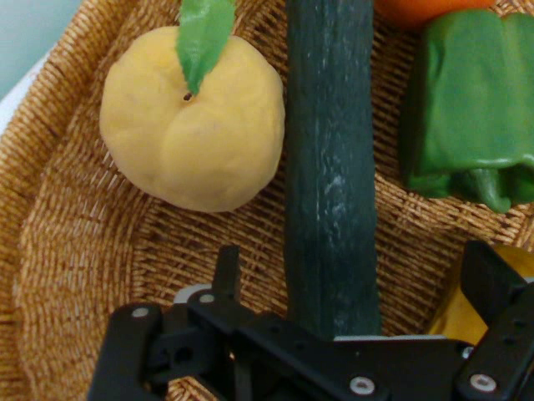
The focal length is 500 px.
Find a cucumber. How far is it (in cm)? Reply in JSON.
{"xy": [329, 167], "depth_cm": 19.7}
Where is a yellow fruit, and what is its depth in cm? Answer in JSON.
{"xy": [193, 134], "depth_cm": 19.5}
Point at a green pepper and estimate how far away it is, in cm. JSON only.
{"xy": [476, 100], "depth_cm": 20.7}
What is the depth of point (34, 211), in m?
0.212
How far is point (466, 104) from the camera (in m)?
0.207
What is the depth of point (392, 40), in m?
0.270
